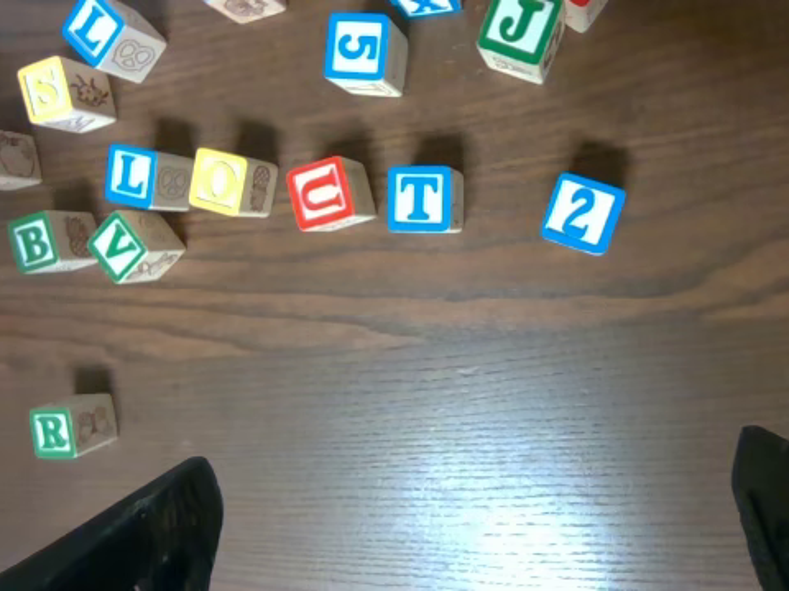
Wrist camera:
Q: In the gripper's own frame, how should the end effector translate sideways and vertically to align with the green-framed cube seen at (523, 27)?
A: Right: 3 cm, up: 8 cm.
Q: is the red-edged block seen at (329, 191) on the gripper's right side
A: No.
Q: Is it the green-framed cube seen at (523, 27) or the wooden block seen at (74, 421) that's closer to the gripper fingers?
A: The green-framed cube.
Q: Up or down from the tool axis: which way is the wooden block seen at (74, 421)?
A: Down.
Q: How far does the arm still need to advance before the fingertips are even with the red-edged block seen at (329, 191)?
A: 18 cm.
